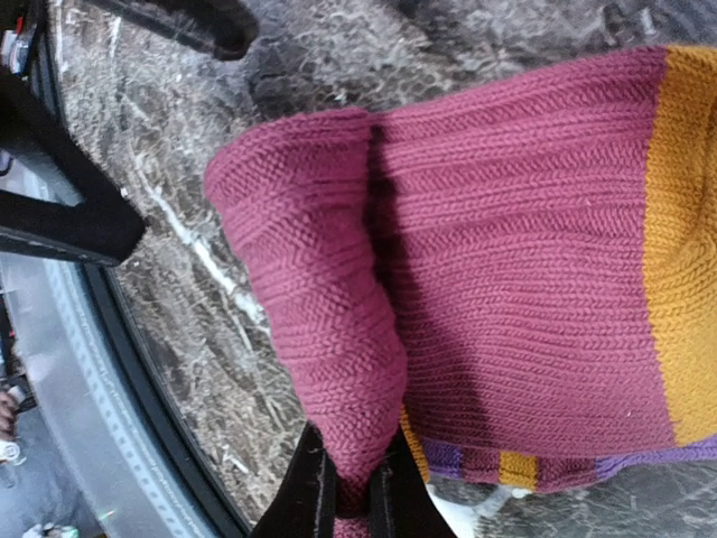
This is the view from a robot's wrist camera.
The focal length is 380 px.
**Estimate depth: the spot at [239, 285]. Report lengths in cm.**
approximately 12.1 centimeters

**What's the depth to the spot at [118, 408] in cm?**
approximately 20.8 centimeters

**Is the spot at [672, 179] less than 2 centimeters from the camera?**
nope

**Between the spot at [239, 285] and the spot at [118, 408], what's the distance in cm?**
approximately 16.6 centimeters

